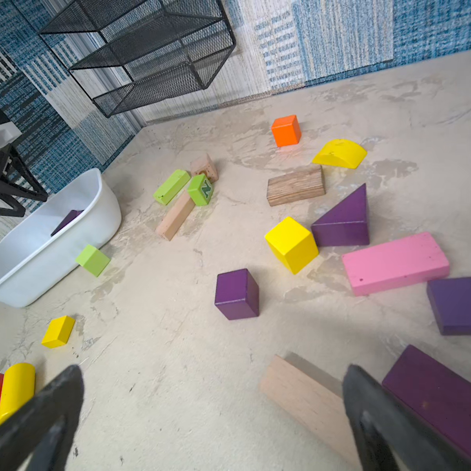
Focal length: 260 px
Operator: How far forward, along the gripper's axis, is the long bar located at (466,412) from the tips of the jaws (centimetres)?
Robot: Close to 1.9 centimetres.
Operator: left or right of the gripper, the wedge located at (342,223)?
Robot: Pretty sure it's right.
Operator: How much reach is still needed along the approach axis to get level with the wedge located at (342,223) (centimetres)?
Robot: Looks like 13.2 centimetres.
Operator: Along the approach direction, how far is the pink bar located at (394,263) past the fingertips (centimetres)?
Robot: The pink bar located at (394,263) is 9.9 centimetres ahead.
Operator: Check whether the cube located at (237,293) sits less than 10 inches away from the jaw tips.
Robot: yes
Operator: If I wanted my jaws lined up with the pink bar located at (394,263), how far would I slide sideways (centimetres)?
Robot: Maybe 12.8 centimetres right.
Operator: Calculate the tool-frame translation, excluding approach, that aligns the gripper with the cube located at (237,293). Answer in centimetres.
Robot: The sideways and vertical offset from the gripper's axis to the cube located at (237,293) is 1.8 centimetres right and 5.1 centimetres down.
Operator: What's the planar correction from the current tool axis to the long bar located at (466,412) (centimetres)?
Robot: The alignment correction needed for the long bar located at (466,412) in the gripper frame is 12.5 centimetres right and 4.5 centimetres down.
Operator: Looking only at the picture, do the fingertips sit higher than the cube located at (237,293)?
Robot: No.
